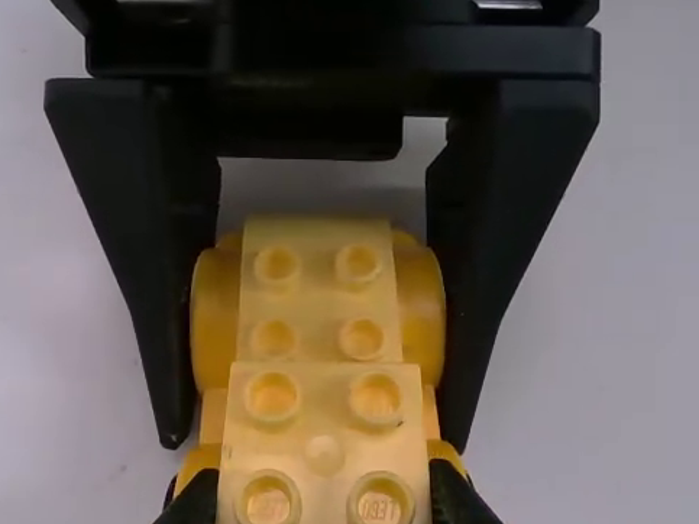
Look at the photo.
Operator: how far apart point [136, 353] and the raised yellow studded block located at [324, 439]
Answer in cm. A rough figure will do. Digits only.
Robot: 8
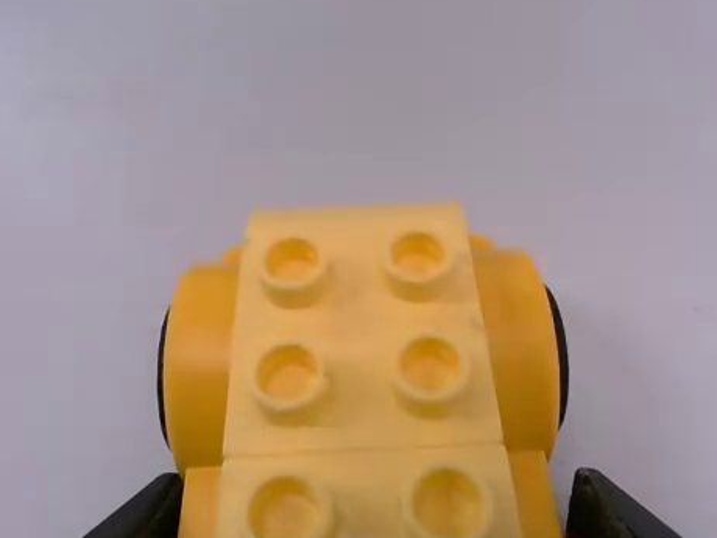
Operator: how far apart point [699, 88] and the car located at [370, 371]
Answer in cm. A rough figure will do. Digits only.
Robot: 14
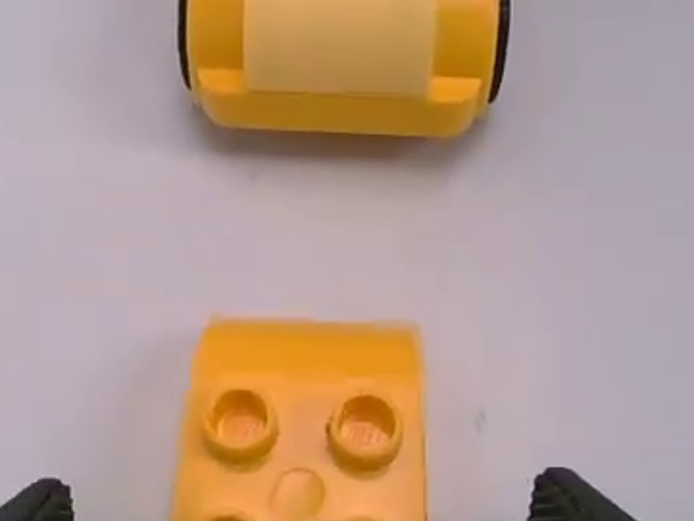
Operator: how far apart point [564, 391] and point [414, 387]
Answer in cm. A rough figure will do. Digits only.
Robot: 4
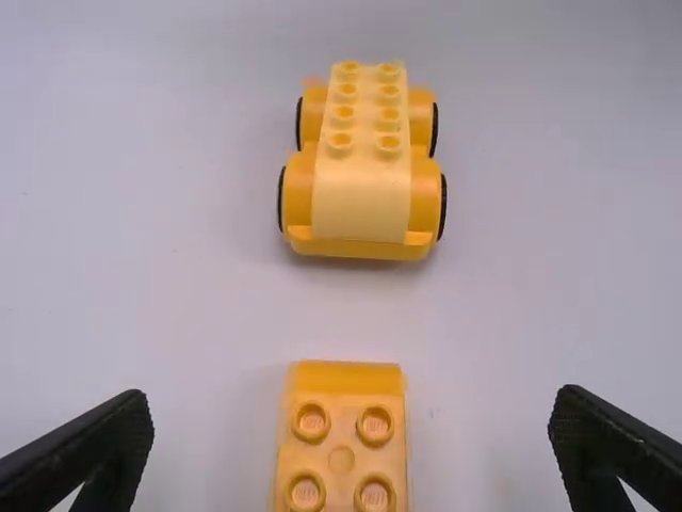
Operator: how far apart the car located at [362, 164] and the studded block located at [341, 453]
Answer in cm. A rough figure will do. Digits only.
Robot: 9
